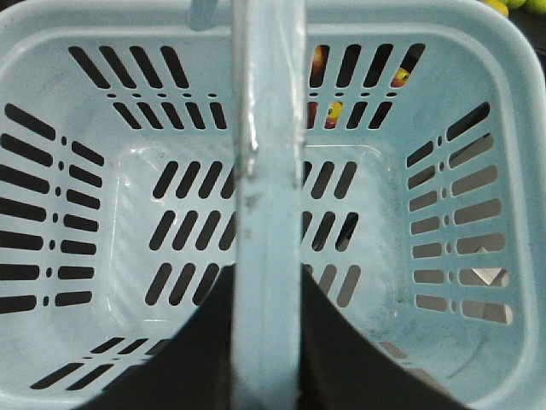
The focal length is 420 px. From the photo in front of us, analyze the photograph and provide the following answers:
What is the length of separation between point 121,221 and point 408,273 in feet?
0.73

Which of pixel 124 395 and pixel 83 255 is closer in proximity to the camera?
pixel 124 395

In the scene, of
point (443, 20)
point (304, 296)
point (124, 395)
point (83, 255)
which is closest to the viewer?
point (124, 395)

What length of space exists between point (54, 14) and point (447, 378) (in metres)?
0.26

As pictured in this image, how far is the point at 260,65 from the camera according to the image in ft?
0.28

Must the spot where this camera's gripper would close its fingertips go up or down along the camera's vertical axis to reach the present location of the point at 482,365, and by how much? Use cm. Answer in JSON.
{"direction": "down", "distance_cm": 5.5}

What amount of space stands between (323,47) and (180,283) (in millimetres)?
203

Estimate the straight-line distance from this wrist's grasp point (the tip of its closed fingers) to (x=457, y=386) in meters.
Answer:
0.13

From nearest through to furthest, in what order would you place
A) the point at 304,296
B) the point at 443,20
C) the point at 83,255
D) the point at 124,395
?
the point at 124,395, the point at 304,296, the point at 443,20, the point at 83,255

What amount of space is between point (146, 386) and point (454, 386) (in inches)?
7.26

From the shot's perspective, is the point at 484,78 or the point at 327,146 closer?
the point at 484,78

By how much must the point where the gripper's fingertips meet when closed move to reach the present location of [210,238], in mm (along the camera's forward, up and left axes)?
(214, -12, 45)

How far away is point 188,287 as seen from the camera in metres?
0.33

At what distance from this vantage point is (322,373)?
0.07m

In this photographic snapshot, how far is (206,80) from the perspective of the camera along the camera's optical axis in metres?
0.26

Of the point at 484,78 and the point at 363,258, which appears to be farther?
the point at 363,258

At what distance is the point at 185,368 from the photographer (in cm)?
6.8

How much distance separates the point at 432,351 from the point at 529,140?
12.6 cm

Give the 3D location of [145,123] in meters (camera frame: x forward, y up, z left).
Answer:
(0.321, 0.048, 0.092)

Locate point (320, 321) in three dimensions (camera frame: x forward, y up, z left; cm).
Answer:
(8.5, -2.7, -1.1)

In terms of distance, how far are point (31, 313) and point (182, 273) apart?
0.359ft

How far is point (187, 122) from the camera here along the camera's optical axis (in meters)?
0.32

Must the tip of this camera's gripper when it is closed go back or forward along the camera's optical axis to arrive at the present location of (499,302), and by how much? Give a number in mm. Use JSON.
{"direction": "forward", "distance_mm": 85}

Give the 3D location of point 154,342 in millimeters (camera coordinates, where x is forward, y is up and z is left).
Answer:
(302, -111, 80)

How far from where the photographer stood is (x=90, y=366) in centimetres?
24.1

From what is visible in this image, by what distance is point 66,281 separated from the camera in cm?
28.0

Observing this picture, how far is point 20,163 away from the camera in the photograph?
0.790ft
